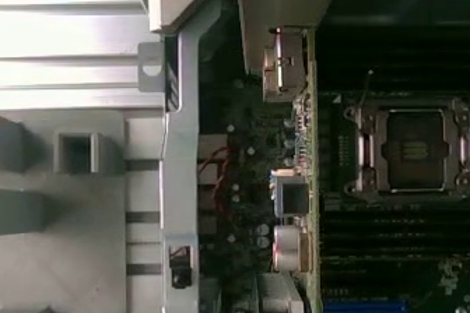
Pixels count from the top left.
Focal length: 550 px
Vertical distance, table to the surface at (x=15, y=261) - 0.0 centimeters
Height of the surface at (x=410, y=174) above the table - 1.7 centimeters
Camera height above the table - 42.1 centimeters
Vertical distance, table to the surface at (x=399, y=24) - 2.0 centimeters
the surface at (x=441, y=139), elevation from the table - 1.7 centimeters
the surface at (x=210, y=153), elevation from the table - 4.7 centimeters
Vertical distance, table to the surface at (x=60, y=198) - 0.0 centimeters
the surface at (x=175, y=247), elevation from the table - 16.5 centimeters
